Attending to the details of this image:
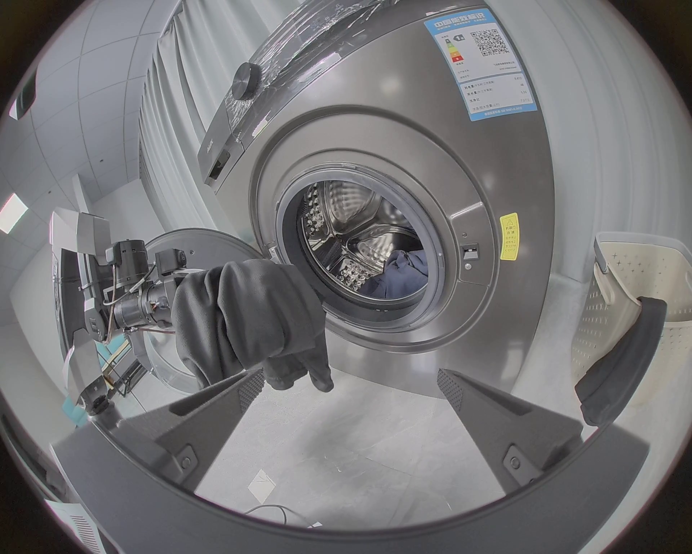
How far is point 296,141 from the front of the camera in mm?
224

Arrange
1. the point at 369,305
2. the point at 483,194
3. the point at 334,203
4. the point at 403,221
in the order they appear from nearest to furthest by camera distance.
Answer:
1. the point at 483,194
2. the point at 369,305
3. the point at 403,221
4. the point at 334,203

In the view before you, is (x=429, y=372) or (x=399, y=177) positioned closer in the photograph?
(x=399, y=177)

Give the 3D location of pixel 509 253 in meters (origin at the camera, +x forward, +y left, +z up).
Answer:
(0.169, -0.183, 0.026)

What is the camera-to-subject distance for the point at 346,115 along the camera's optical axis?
17.2 centimetres

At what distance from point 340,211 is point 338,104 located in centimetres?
45.2

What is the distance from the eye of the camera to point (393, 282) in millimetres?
478

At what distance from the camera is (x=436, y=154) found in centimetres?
15.8

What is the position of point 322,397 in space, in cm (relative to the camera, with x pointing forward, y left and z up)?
(61.2, 8.6, -44.1)

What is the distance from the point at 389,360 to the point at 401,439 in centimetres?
24.1

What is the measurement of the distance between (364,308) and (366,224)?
0.289 meters

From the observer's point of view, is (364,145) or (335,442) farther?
(335,442)

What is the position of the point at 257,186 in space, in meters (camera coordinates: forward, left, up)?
(0.317, 0.169, 0.173)

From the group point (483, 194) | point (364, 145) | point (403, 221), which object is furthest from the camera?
point (403, 221)

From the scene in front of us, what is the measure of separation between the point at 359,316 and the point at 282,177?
0.320m

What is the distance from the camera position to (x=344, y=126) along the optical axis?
0.184m

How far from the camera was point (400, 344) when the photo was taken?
37.8cm

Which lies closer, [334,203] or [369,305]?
[369,305]

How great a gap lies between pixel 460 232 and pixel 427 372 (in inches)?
13.41

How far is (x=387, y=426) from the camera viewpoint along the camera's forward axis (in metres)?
0.447

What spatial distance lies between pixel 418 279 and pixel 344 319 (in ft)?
0.667

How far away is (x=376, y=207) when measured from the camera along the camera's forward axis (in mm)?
532

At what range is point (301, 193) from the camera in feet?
0.961
